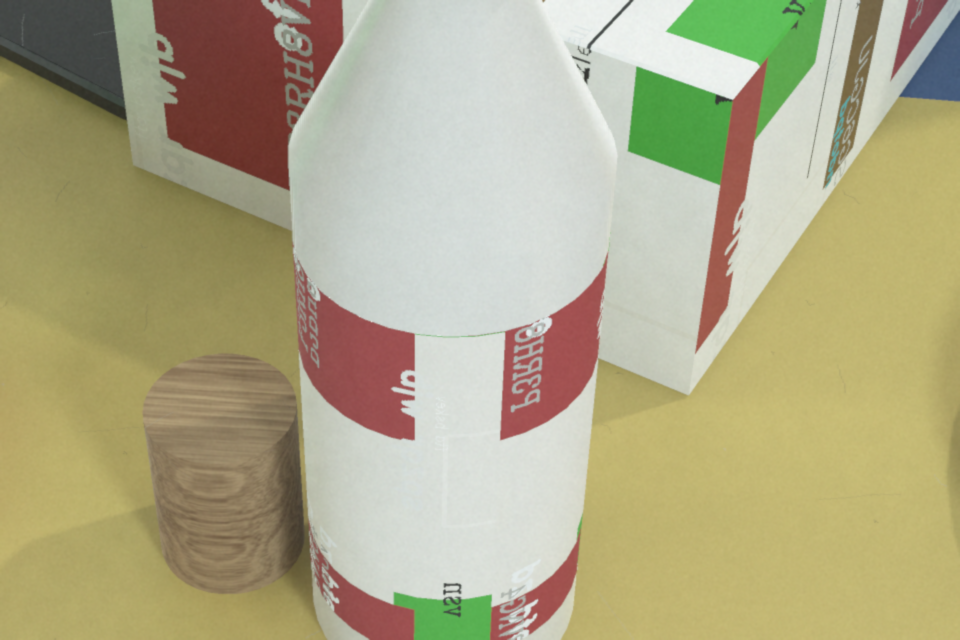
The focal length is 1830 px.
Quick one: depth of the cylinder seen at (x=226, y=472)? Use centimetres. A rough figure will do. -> 41cm
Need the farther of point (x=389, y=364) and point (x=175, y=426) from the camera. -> Point (x=175, y=426)
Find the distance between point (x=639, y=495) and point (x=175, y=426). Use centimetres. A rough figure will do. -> 12cm
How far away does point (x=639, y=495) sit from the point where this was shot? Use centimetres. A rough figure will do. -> 47cm
